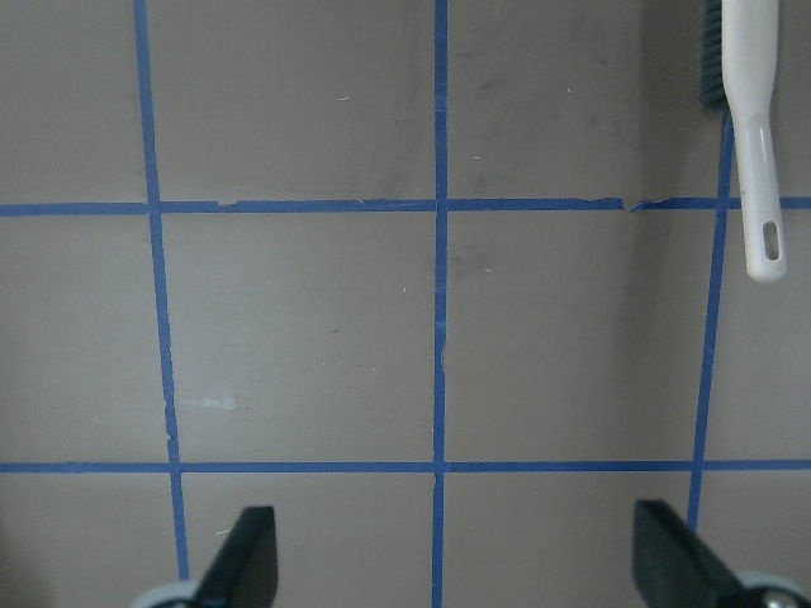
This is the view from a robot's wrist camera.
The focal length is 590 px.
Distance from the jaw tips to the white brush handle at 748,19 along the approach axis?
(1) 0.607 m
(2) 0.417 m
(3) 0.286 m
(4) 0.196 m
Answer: (3) 0.286 m
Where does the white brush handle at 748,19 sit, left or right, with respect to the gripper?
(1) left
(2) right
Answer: (2) right
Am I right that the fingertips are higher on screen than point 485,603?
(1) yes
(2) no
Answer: (1) yes
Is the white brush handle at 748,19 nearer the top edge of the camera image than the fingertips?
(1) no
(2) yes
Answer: (2) yes
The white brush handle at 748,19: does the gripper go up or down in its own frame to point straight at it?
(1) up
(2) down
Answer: (1) up
